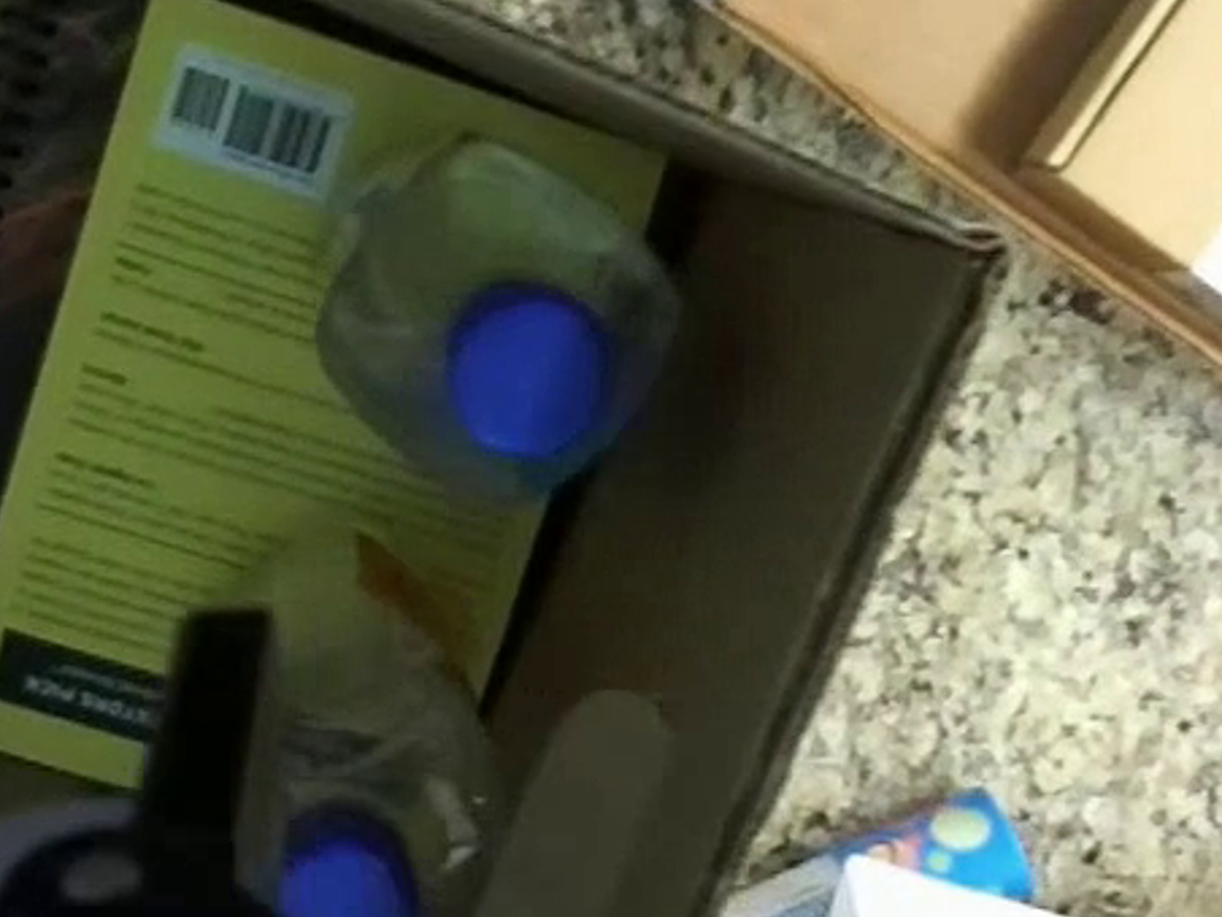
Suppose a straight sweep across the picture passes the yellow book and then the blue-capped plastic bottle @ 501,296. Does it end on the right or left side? Right.
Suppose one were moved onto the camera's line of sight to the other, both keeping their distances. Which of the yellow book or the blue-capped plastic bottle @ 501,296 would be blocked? The yellow book.
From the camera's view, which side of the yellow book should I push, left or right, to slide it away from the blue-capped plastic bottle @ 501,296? Right.
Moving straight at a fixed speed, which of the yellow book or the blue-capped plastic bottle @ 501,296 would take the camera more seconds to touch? The yellow book.
